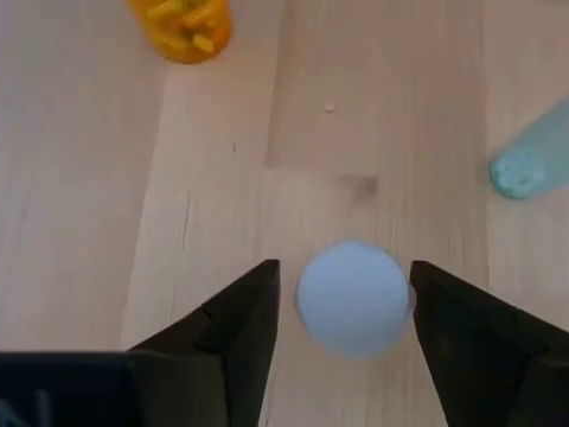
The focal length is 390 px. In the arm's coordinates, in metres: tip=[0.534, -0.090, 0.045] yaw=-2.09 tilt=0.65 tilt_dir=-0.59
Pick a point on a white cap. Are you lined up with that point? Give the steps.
White cap: at (355, 297)
Where the gripper would land if lowered vertically: (344, 284)
Error right in the image ~ 0.001 m
Error up in the image ~ -0.004 m
Image right, in the arm's axes = (cos(yaw), sin(yaw)) = (cos(-2.09), sin(-2.09)) = (-0.496, -0.868)
Image up, in the arm's axes = (-sin(yaw), cos(yaw)) = (0.868, -0.496)
Move = error right * image right + error up * image up = 0.001 * (-0.496, -0.868) + (-0.004) * (0.868, -0.496) = (-0.004, 0.001) m
New position = tip + move = (0.534, -0.090) + (-0.004, 0.001) = (0.530, -0.089) m
Distance to move = sqrt((-0.004)**2 + 0.001**2) = 0.004 m
Lined up (within 0.02 m)? 0.004 < 0.02, so yes
